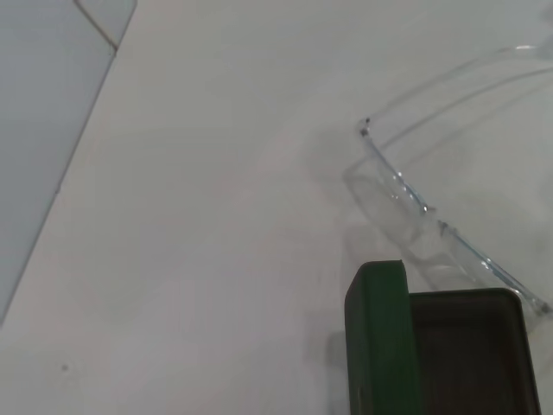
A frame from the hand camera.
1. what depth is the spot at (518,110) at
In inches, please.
About 13.0 in from the camera.
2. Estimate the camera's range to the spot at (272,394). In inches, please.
Estimated at 12.1 in.
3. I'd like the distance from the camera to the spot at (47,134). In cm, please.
42.1 cm or so.
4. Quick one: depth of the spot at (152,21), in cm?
It's roughly 49.1 cm from the lens.
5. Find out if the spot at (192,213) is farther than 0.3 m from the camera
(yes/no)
Yes
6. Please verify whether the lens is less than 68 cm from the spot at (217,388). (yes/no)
Yes
